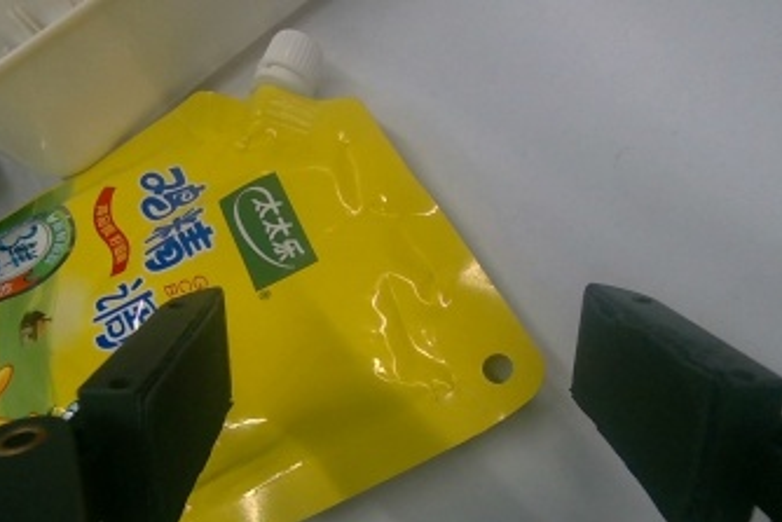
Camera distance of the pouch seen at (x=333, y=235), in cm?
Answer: Roughly 13.8 centimetres.
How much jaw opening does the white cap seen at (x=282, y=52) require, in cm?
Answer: Roughly 1.8 centimetres.
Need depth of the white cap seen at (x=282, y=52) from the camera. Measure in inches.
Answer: Roughly 6.5 inches.
